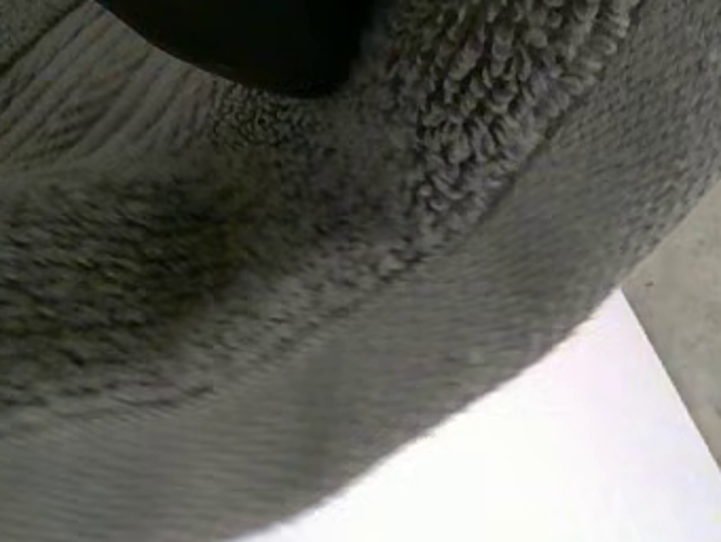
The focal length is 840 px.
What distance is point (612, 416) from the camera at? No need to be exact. About 18 inches.
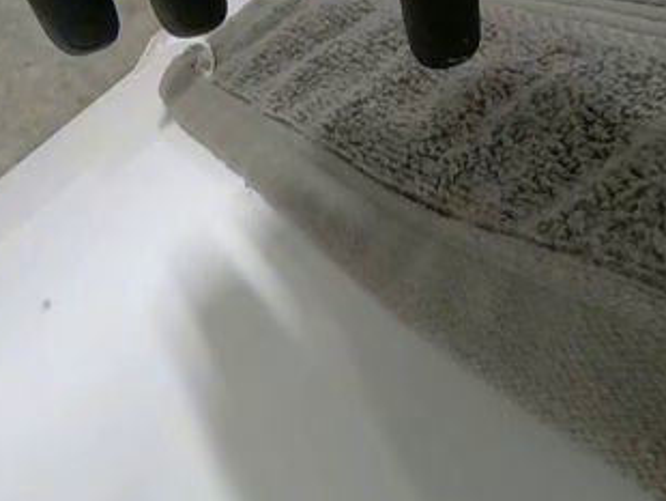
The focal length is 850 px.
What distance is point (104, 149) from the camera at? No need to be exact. About 17 inches.
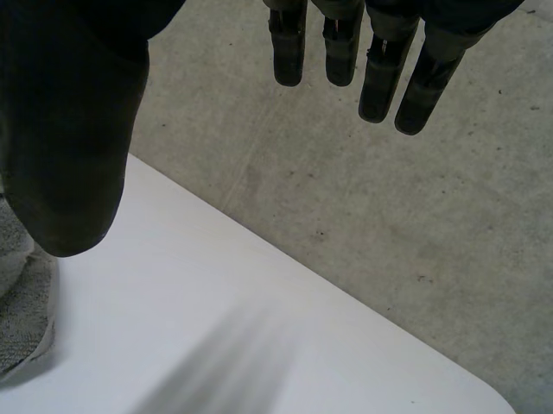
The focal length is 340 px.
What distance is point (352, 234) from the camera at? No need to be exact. About 26 inches.
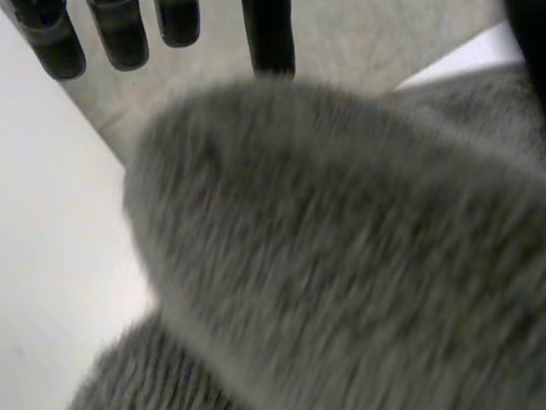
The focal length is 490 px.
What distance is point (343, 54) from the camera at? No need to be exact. About 20 inches.
